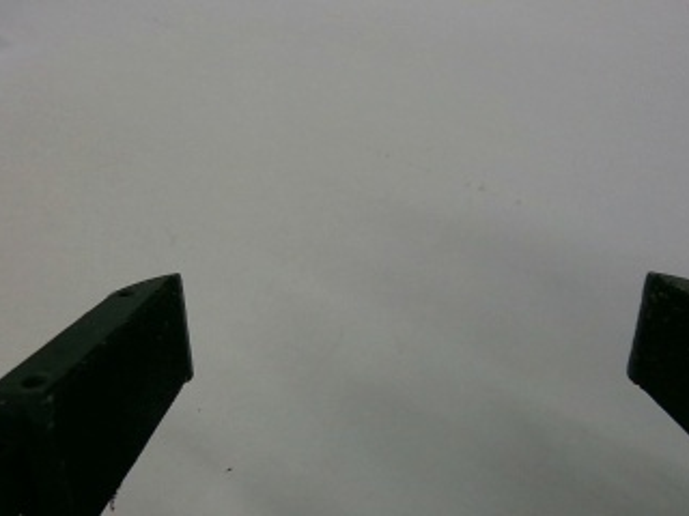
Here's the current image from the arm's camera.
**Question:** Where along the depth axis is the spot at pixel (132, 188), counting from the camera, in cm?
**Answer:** Its depth is about 19.2 centimeters.

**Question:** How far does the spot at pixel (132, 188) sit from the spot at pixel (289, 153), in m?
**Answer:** The distance is about 0.065 meters.

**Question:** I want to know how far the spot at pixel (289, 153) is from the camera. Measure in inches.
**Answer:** Looks like 7.8 inches.

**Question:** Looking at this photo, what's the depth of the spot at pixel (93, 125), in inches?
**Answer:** Around 8.9 inches.

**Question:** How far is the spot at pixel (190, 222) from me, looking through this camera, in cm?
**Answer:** Looks like 17.6 centimeters.

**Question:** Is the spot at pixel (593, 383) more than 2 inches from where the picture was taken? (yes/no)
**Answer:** Yes

